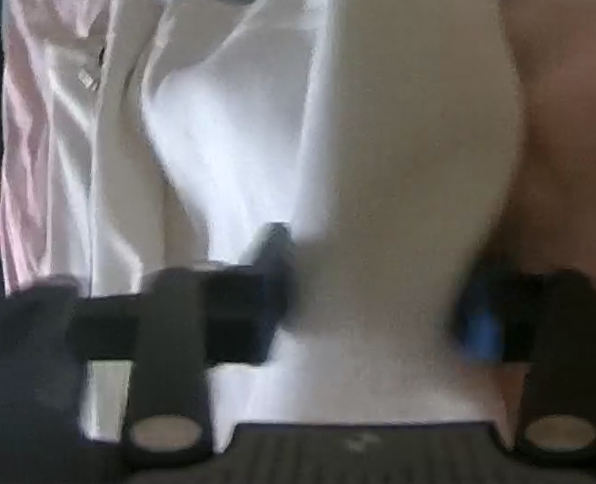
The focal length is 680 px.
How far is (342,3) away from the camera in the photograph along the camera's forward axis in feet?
0.372

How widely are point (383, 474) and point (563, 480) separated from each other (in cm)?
1.6

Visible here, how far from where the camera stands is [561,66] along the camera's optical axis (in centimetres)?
14.1

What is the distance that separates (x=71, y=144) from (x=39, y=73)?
0.099m

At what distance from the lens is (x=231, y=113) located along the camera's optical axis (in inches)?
7.67

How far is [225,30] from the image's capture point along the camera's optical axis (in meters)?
0.240

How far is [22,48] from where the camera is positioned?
20.89 inches

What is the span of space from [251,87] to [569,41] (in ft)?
0.289

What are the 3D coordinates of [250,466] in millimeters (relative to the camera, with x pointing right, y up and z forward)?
(-5, -21, 59)

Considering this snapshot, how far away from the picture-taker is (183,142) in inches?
9.37

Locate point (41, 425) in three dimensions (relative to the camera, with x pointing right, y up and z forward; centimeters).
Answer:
(-2.6, -1.9, 6.3)

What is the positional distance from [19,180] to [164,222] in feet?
1.026

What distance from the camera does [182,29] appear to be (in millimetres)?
250

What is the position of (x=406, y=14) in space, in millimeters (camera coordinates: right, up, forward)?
(19, 39, 112)

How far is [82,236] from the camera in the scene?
17.57 inches

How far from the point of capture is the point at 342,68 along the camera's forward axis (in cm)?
11.3

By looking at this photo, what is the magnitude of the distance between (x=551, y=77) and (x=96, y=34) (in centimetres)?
35.6
